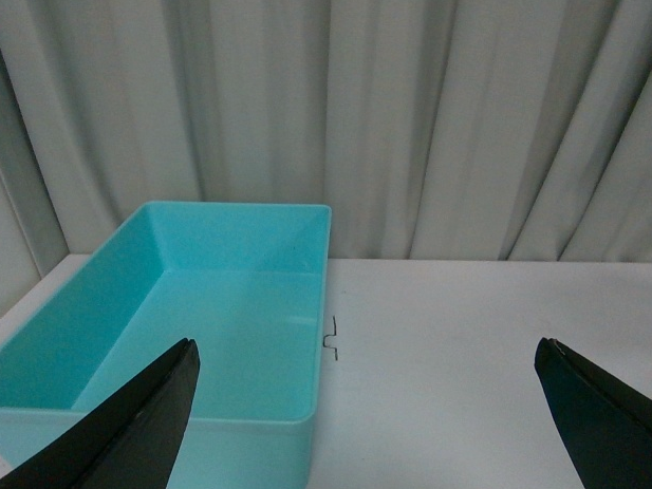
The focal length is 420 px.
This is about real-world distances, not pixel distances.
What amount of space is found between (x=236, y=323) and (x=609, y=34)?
1.681 ft

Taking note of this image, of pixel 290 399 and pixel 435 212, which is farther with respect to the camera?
pixel 435 212

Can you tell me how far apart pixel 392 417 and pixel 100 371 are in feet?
0.971

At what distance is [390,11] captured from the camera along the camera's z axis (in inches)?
17.37

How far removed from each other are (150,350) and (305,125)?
31.5cm

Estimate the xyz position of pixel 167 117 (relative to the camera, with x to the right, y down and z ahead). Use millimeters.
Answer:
(-191, -153, 507)

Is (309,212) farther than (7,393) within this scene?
Yes

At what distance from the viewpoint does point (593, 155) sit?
0.534 m

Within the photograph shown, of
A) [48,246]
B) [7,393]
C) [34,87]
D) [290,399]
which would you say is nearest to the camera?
[7,393]

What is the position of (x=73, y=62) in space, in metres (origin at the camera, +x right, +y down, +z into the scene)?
(-0.294, -0.212, 0.489)

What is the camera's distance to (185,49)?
1.579 ft

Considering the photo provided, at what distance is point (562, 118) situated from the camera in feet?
1.677

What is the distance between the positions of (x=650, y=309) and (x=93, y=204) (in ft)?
2.454

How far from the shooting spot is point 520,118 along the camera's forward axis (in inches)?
19.45

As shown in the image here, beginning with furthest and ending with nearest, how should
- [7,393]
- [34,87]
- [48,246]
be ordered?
[48,246] → [34,87] → [7,393]

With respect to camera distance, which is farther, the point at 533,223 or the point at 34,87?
the point at 533,223

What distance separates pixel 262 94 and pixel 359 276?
265 millimetres

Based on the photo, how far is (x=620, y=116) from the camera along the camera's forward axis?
0.510 m

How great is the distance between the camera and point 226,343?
18.17 inches

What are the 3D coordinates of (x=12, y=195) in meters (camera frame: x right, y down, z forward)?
(-0.390, -0.060, 0.517)

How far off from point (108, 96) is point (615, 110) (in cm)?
60.8

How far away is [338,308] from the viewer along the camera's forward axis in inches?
20.47

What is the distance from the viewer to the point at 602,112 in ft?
1.625
